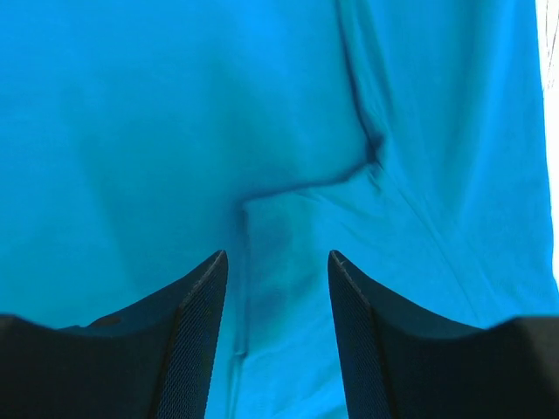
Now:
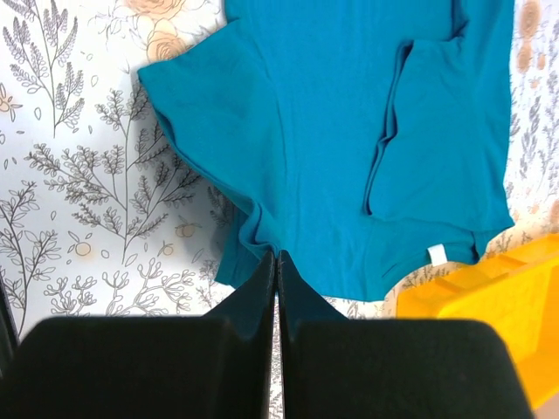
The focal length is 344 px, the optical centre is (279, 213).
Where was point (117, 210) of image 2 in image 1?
out of view
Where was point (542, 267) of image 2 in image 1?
out of view
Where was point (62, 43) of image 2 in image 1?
out of view
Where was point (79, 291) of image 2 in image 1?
out of view
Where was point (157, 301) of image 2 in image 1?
out of view
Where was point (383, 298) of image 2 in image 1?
out of view
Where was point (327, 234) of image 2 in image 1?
out of view
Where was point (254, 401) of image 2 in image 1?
on the gripper
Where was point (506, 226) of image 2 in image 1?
out of view
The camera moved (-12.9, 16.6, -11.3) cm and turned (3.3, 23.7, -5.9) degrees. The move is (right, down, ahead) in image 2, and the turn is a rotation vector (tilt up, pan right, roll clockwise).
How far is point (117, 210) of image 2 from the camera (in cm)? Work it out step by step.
Same point in image 1: out of view, so can't triangulate
Depth ≈ 22.8 cm
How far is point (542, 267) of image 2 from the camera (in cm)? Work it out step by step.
Same point in image 1: out of view, so can't triangulate
Depth ≈ 40.5 cm
